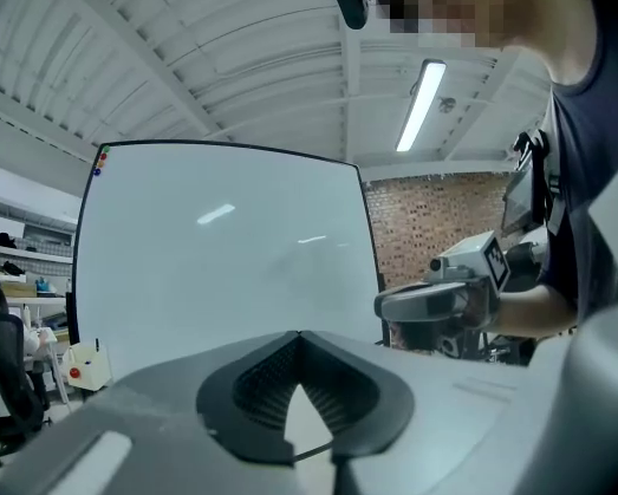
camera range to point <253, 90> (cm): 126
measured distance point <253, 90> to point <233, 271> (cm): 172
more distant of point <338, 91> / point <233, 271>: point <338, 91>
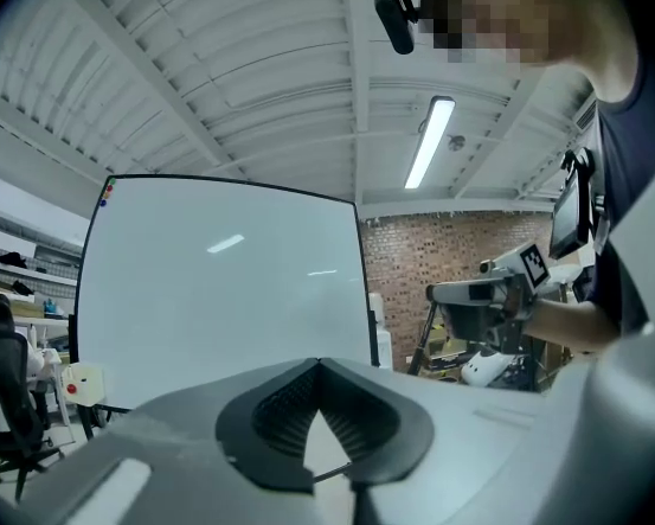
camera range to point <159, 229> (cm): 46
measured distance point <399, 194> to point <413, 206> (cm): 30
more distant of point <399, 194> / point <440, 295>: point <399, 194>
